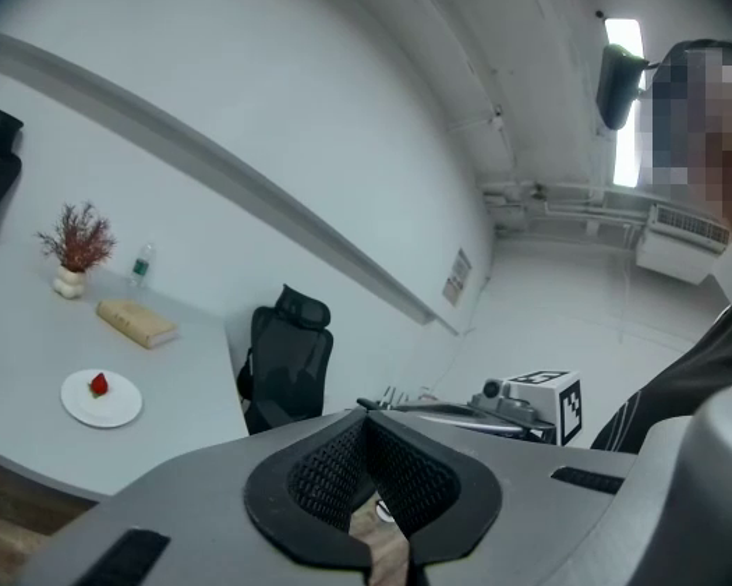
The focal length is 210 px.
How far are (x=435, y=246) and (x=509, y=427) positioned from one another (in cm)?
182.1

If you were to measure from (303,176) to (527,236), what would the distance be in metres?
2.864

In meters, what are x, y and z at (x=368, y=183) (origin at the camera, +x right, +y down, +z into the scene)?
(0.020, -0.684, 1.244)

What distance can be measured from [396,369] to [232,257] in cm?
175.5

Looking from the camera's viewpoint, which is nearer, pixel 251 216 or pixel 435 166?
pixel 251 216

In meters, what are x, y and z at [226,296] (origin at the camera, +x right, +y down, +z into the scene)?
(-0.738, 0.009, 0.991)

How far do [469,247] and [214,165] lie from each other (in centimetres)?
235.0

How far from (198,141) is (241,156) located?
9.64 inches

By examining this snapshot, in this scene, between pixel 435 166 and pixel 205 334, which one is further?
pixel 435 166

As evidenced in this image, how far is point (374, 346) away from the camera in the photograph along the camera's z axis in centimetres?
176.7

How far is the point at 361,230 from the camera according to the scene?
128.4cm

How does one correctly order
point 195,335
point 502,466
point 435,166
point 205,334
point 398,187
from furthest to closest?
point 435,166, point 398,187, point 205,334, point 195,335, point 502,466

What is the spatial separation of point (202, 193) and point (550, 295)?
315.4cm

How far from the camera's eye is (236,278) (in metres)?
1.010

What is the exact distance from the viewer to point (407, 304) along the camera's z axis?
1.938 meters

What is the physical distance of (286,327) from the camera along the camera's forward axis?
1.000 m

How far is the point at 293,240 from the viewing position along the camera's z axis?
3.837 feet

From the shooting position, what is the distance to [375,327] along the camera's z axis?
1.724 m

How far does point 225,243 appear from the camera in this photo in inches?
37.09

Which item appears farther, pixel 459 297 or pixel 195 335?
pixel 459 297

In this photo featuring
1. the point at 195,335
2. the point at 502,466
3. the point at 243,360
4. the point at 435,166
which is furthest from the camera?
the point at 435,166

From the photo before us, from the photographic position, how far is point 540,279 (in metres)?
2.138

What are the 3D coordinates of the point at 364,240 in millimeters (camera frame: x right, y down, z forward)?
(-8, -330, 1311)
